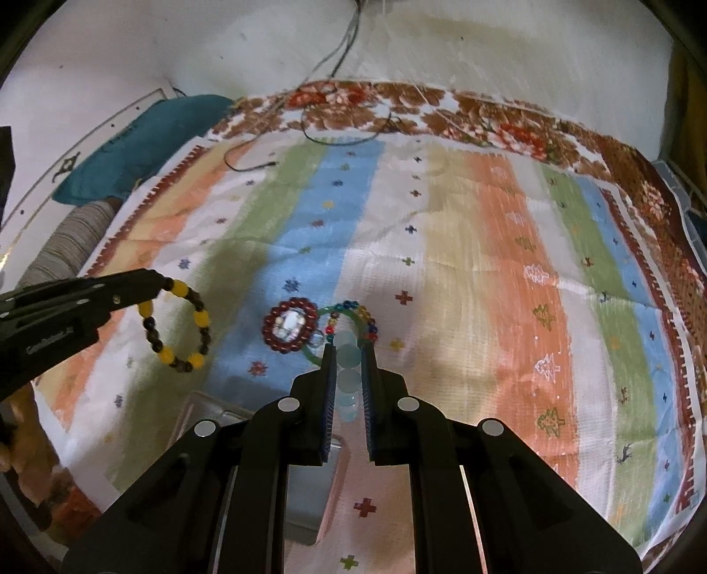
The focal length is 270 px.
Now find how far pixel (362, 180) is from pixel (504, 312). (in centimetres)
33.3 centimetres

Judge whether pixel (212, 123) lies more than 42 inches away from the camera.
No

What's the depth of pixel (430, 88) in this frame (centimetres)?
65.5 centimetres

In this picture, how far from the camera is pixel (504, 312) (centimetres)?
29.2 centimetres

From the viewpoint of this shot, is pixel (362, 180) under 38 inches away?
Yes

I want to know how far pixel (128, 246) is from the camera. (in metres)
0.425 metres

